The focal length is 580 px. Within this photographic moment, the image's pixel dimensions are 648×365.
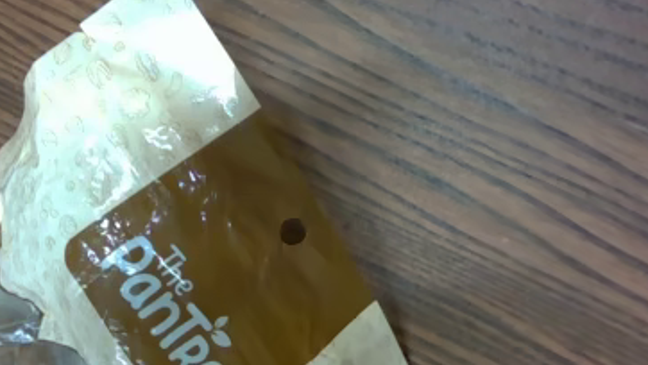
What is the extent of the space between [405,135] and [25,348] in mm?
142

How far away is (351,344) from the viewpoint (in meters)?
0.18

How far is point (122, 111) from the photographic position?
144 millimetres

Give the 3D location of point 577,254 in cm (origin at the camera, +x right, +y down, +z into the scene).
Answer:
(7.9, 2.3, 19.6)

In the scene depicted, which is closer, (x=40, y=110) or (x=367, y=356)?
(x=40, y=110)

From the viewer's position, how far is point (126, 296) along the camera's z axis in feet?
0.48

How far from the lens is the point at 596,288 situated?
196mm

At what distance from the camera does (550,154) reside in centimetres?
19.4

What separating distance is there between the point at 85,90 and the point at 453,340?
0.14m

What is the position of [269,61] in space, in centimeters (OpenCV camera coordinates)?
(-1.9, -4.0, 19.4)

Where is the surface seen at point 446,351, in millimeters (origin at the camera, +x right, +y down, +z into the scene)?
(40, 56, 199)

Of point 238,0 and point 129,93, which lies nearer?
point 129,93

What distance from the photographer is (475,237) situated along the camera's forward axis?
0.643 ft

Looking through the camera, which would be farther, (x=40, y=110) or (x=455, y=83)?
(x=455, y=83)

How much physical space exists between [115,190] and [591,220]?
14.6 centimetres

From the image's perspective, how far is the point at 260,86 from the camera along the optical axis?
194 millimetres

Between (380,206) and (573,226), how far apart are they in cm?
6.0

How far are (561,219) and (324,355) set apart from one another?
0.09 m

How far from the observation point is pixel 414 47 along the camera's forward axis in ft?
0.63

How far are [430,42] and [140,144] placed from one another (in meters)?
0.10

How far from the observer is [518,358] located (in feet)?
0.65
